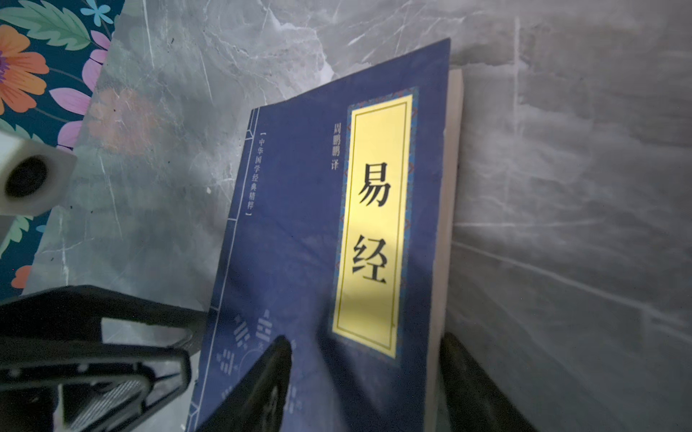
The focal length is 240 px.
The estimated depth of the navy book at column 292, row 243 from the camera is 111 millimeters.
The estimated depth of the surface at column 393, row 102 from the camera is 90 millimeters.
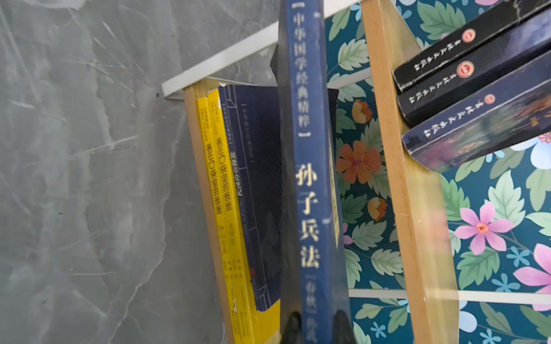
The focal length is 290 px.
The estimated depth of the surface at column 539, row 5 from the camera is 119 millimeters.
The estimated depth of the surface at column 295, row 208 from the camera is 81 millimeters.
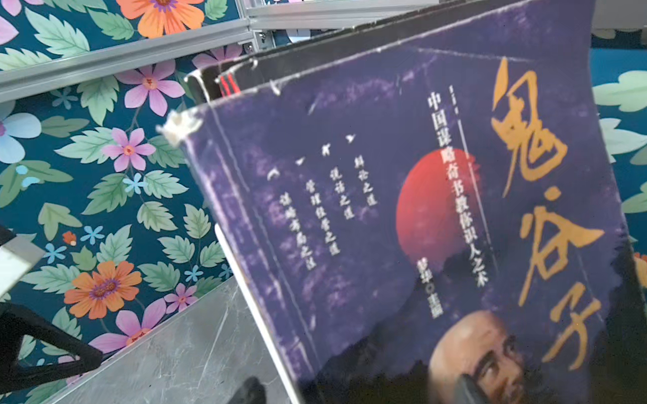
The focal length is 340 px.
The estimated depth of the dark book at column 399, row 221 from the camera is 121 millimeters.
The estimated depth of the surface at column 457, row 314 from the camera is 131 millimeters.
